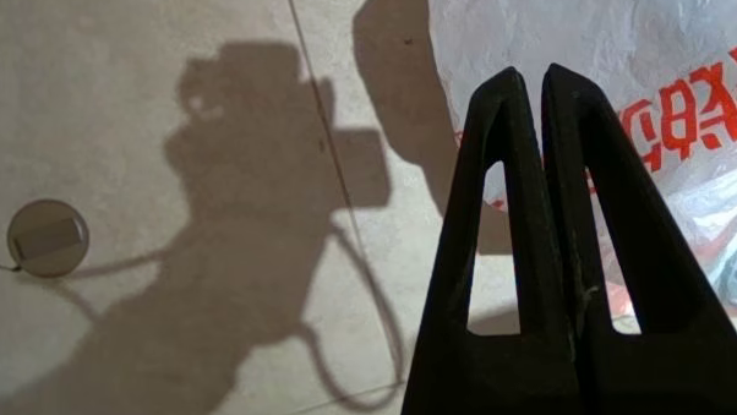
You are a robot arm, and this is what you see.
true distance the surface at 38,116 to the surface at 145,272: 5 inches
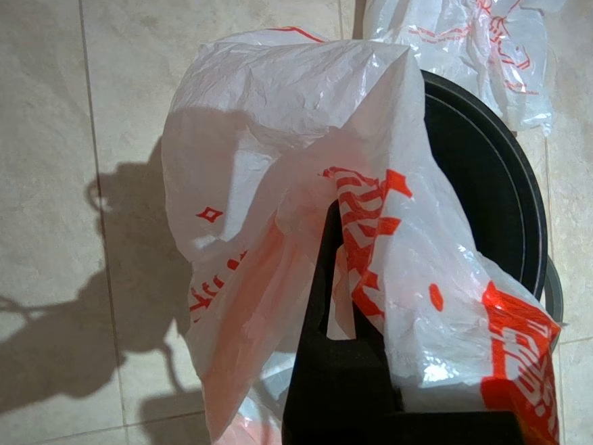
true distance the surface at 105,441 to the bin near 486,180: 20 inches
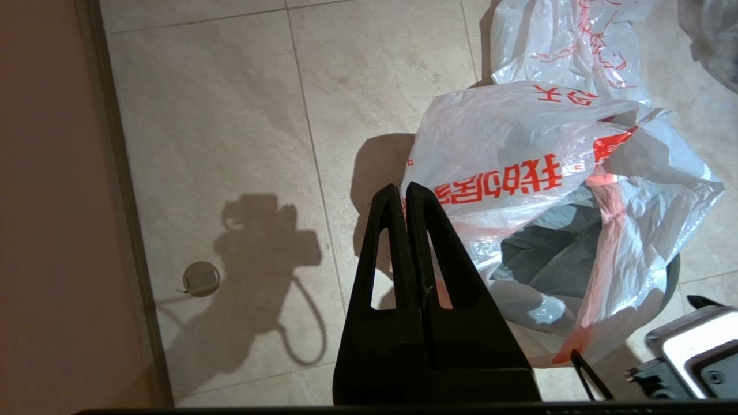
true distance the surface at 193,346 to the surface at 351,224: 13 inches
